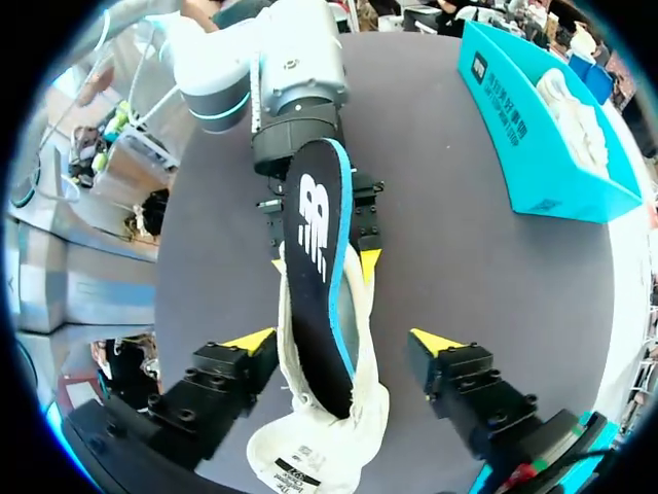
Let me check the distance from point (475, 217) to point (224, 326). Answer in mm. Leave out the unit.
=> 389
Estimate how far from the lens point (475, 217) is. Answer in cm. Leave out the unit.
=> 24.5
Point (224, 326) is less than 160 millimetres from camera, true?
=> no
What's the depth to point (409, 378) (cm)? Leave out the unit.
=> 22.4
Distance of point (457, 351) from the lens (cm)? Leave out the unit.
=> 7.6
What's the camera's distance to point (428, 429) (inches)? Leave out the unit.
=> 8.0
